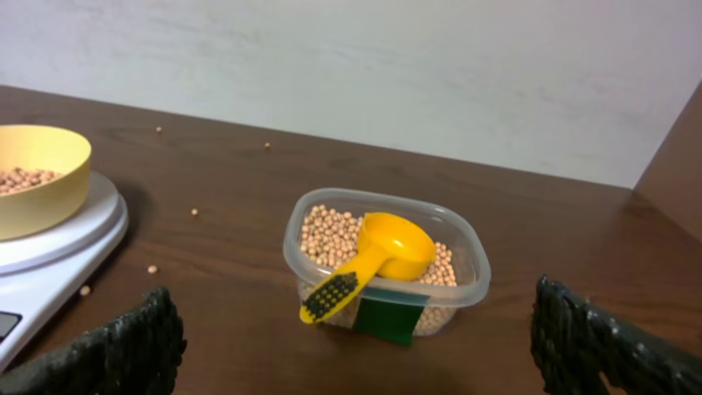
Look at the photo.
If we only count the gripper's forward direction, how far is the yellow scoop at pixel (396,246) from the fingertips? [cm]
Around 17.4 cm.

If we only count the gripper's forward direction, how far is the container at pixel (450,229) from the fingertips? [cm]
Around 21.3 cm.

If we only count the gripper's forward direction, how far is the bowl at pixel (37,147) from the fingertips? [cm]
Around 22.6 cm.

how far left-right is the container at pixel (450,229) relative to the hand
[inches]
Right: 3.6 in.

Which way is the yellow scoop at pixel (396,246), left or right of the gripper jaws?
Right.

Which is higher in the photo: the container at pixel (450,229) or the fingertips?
The container at pixel (450,229).

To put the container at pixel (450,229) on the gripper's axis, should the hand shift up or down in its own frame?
Down.

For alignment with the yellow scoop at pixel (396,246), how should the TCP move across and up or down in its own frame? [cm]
Right: 3.8 cm, down: 8.6 cm.

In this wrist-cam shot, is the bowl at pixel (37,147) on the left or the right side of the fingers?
Left.

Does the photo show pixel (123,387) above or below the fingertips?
Below.

